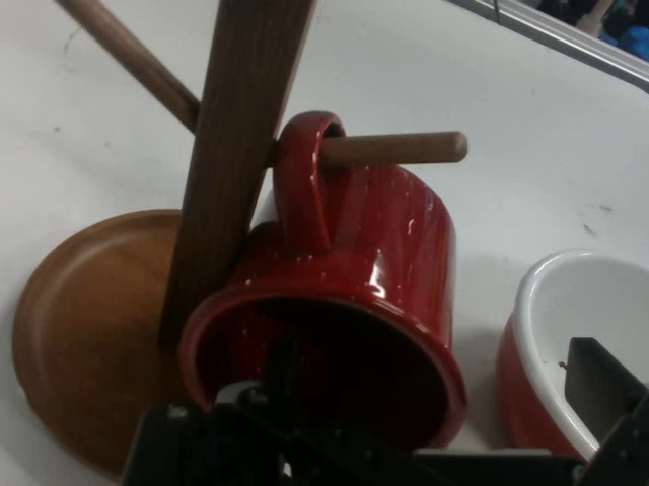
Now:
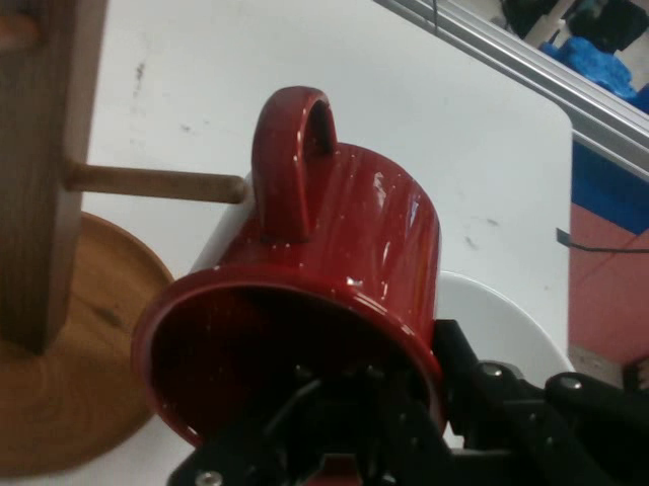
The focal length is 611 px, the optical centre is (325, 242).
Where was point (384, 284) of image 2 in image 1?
moved
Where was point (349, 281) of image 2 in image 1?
moved
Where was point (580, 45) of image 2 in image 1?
[641, 34]
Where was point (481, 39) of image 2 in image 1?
[545, 34]
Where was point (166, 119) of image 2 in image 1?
hidden
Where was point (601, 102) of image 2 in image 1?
out of view
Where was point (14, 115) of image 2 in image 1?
[233, 83]
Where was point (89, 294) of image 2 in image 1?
hidden
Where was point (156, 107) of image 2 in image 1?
hidden
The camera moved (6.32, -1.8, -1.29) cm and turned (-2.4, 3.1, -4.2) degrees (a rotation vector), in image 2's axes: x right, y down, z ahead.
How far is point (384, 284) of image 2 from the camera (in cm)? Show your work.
In image 1: it moved, so can't triangulate
Estimated depth ~ 14.5 cm
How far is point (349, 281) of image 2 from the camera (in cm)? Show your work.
In image 1: it moved, so can't triangulate
Estimated depth ~ 13.7 cm
